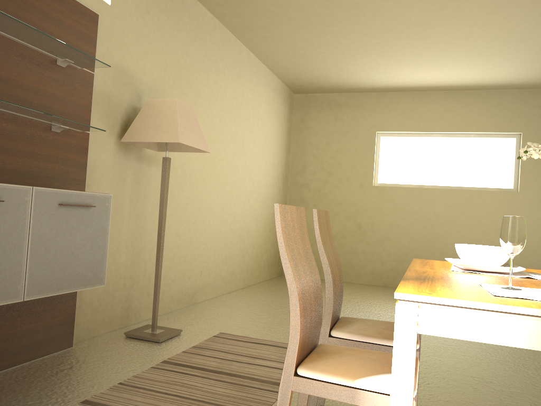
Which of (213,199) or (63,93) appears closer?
(63,93)

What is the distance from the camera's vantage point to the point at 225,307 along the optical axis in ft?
15.7

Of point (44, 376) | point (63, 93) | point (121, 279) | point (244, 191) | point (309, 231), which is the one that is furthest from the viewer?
point (309, 231)

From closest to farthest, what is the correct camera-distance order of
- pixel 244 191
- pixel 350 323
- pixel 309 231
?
pixel 350 323, pixel 244 191, pixel 309 231

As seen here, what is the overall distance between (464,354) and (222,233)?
9.25 ft

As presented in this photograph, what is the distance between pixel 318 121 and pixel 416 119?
151 centimetres

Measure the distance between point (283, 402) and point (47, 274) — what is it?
1510 millimetres

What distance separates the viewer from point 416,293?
4.17 feet

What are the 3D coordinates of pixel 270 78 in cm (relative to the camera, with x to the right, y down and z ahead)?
(0, -176, 661)

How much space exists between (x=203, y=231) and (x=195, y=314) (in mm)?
919

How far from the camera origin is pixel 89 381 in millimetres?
2563

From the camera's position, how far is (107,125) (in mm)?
3400

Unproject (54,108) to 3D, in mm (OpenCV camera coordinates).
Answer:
(-1322, -581, 2870)

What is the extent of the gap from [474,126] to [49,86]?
5890 mm

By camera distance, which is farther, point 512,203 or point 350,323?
point 512,203

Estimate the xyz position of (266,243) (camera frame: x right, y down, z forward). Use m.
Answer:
(-0.07, 0.59, 6.82)

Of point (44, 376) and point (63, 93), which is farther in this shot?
point (63, 93)

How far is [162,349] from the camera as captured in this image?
3.24 m

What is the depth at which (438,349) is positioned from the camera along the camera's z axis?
12.2 feet

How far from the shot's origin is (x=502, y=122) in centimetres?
671

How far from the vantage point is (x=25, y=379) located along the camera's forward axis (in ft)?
8.31

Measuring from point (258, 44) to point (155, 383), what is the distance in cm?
418

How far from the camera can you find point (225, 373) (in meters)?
2.82
